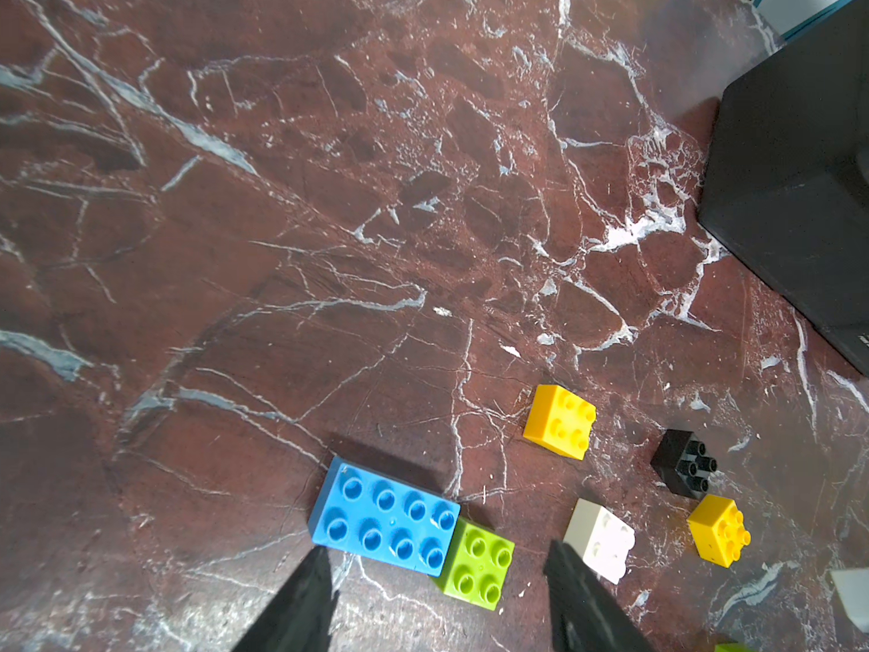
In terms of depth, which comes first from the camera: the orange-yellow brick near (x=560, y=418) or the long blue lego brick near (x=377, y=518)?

the long blue lego brick

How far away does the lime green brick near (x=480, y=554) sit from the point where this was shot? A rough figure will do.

approximately 7 inches

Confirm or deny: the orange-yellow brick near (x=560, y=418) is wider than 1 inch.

yes

